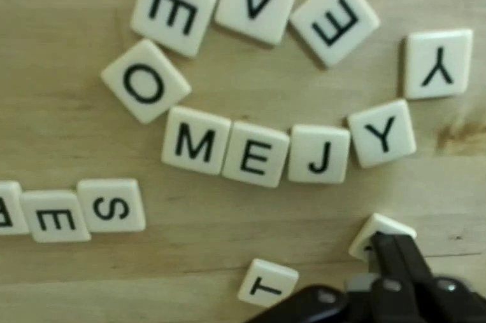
Test: the white tile at [141, 77] width greater than 3 centimetres? Answer yes or no. -> no
Depth of the white tile at [141, 77] from the viewer? -> approx. 13.3 centimetres
